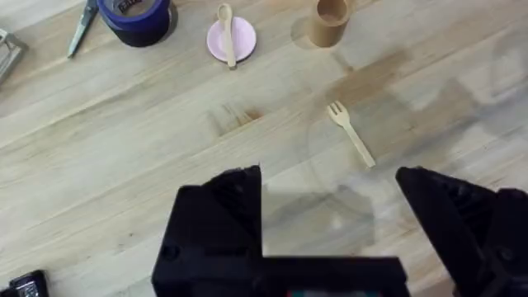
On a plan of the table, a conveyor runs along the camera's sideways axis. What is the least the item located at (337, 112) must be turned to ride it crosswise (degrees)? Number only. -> 22
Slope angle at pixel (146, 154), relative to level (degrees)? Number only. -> 0
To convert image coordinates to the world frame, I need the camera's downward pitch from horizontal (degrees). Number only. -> 78
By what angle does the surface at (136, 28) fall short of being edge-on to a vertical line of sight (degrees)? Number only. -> 1
